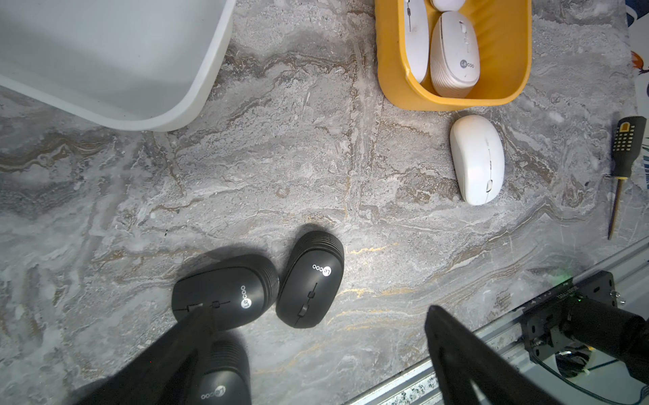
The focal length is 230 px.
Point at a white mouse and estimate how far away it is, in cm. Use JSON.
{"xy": [476, 145], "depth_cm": 27.6}
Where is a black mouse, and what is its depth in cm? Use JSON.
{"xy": [316, 260], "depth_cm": 22.5}
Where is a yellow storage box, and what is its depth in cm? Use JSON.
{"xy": [501, 19], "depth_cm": 25.9}
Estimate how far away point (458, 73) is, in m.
0.262
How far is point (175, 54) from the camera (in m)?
0.214
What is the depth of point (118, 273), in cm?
20.9
